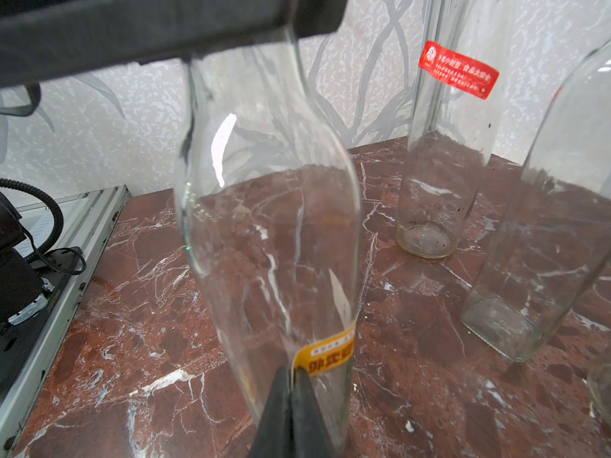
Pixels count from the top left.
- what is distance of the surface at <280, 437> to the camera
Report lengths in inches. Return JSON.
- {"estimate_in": 2.4}
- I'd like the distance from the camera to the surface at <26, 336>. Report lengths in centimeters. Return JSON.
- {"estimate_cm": 24.7}
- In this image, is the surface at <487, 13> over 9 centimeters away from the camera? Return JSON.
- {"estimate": true}
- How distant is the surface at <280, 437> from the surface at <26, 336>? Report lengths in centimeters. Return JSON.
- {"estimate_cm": 34.3}
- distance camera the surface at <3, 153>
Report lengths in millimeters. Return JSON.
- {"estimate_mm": 449}
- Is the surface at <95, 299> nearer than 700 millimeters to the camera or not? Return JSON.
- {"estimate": true}
